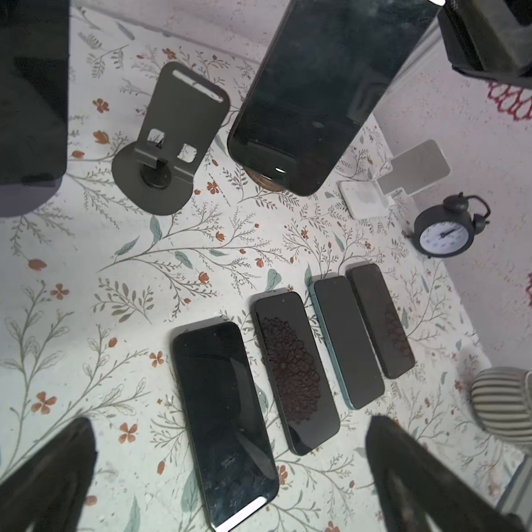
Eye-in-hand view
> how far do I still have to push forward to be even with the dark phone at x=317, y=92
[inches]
5.3 in
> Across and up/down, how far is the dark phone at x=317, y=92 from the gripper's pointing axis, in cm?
Right by 5.1 cm, up by 9.3 cm
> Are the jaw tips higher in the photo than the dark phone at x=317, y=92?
No
